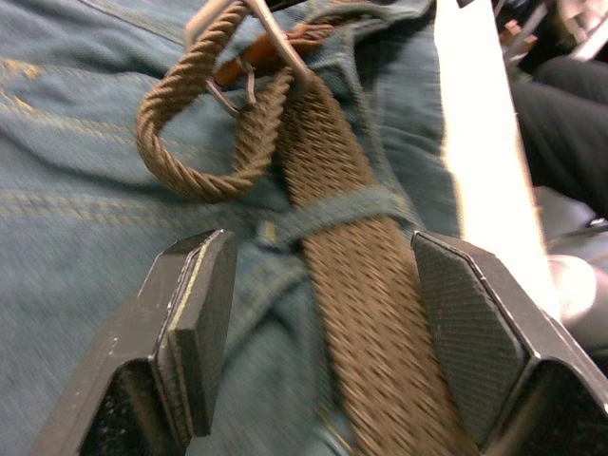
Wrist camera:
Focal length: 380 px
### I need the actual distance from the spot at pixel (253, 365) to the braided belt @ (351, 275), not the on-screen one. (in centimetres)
Approx. 3.6 centimeters.

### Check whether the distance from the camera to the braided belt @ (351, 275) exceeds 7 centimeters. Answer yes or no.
Yes.

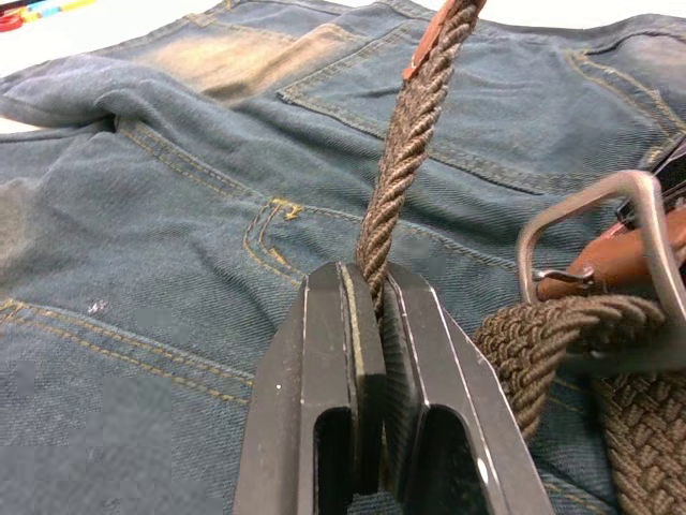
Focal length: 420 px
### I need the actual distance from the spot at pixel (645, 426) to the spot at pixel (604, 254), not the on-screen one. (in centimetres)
Approx. 3.9 centimeters.

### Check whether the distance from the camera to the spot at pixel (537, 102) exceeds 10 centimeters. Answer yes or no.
Yes.

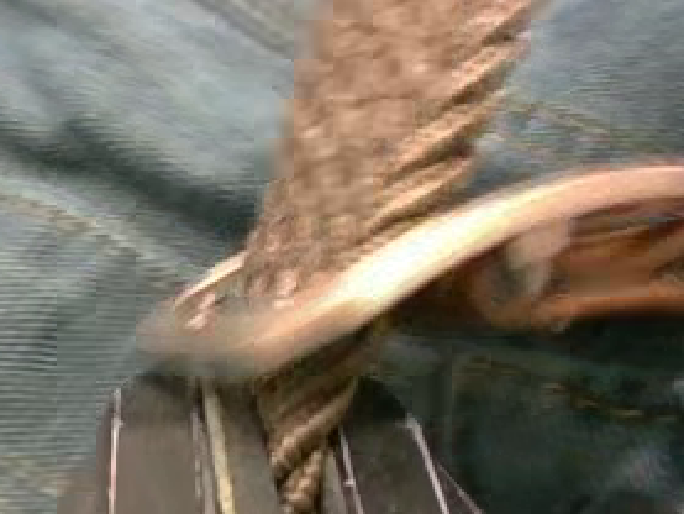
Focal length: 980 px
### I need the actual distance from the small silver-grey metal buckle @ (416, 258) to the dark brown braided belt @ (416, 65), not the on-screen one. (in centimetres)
Approx. 1.5 centimeters.

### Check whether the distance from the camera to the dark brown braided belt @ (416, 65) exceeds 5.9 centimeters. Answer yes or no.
Yes.

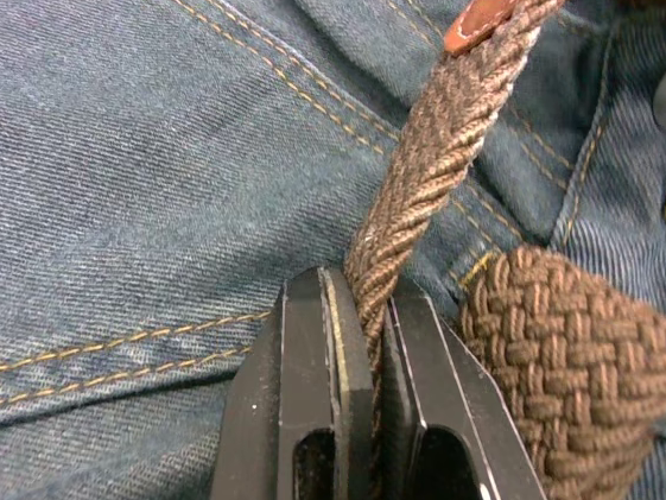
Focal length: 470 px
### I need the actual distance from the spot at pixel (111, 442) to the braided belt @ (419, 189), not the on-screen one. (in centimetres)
Approx. 6.6 centimeters.

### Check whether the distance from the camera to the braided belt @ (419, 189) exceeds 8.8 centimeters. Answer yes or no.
No.

